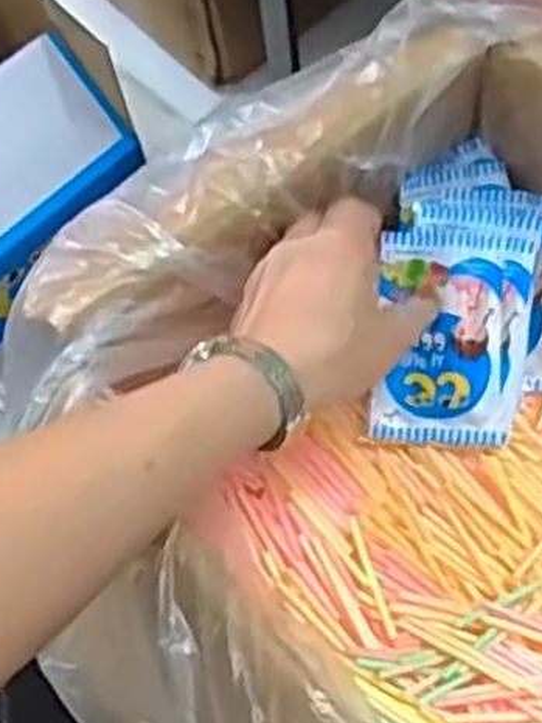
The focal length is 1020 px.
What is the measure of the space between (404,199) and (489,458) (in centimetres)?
14.5

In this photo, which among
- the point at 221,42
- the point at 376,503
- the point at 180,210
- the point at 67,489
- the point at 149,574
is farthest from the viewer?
the point at 221,42

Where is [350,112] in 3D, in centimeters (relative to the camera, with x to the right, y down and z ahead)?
(3.7, -11.6, 48.3)

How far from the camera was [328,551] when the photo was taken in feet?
1.616

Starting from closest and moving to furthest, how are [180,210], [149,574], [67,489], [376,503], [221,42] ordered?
[67,489]
[149,574]
[180,210]
[376,503]
[221,42]

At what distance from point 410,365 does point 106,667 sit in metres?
0.219

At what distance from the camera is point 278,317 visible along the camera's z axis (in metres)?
0.420

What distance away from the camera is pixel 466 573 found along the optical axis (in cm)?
51.8

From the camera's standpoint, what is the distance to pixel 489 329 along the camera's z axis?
0.521 m

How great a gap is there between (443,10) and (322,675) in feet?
1.022

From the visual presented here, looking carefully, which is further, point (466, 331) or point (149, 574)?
point (466, 331)

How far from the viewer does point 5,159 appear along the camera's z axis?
0.858 m

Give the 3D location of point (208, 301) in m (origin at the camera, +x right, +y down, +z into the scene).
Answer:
(-0.029, -0.028, 0.485)

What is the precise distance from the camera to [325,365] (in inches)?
16.04

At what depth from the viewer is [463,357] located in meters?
0.520

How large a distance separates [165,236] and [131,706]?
199 millimetres

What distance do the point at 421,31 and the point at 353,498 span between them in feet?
0.748

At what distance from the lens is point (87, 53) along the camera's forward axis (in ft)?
2.821

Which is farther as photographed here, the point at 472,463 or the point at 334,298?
the point at 472,463

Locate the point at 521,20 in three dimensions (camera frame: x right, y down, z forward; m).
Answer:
(0.116, -0.158, 0.478)

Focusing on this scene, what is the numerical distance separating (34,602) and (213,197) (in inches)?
8.14

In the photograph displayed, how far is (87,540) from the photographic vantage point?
0.342m
